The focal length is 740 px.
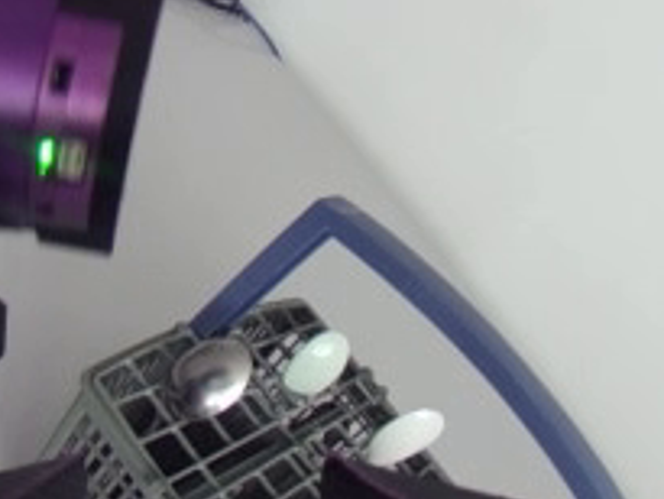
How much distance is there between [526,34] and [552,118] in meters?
0.097

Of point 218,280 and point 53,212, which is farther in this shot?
point 218,280

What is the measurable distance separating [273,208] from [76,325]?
0.279 meters

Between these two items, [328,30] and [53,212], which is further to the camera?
[328,30]

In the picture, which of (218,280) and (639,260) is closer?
(218,280)

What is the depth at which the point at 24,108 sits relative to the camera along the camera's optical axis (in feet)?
0.377

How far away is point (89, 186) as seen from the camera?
124 millimetres

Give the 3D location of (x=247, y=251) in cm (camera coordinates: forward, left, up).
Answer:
(60.4, 6.9, -0.1)

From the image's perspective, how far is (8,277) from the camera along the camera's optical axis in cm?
42.5

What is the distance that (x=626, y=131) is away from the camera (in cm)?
70.4

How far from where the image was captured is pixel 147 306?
19.06 inches

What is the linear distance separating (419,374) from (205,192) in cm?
24.2

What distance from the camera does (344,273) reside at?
26.56 inches

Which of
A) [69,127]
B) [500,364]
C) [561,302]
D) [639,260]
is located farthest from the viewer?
[561,302]

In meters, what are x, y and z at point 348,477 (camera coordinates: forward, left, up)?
(0.115, -0.003, -0.037)

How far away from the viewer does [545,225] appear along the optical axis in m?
0.763

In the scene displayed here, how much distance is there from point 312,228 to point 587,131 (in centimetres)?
54.5

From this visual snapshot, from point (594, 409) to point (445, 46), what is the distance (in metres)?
0.433

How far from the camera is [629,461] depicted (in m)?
0.702

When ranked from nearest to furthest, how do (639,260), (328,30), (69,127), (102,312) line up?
(69,127) < (102,312) < (639,260) < (328,30)

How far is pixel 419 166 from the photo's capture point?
33.83 inches

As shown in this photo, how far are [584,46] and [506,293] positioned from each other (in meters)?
0.277

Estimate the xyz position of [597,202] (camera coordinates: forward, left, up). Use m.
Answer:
(0.728, -0.276, 0.049)
